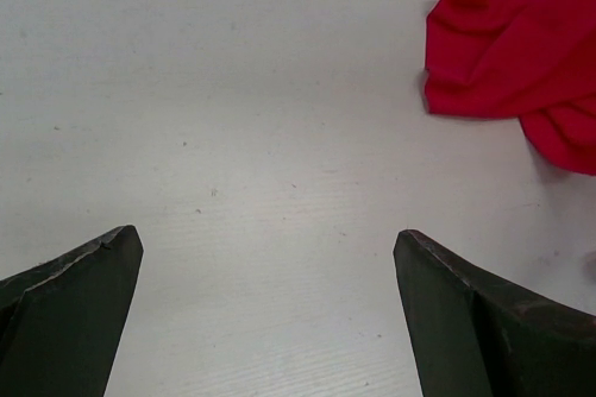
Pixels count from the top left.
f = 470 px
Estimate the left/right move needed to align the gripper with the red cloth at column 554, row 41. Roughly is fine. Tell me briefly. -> Best guess: 269 millimeters right.
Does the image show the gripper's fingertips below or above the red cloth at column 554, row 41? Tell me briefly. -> The gripper's fingertips appear below the red cloth at column 554, row 41 in the image.
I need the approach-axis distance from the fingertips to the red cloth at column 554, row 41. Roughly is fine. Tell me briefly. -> Roughly 315 millimeters.
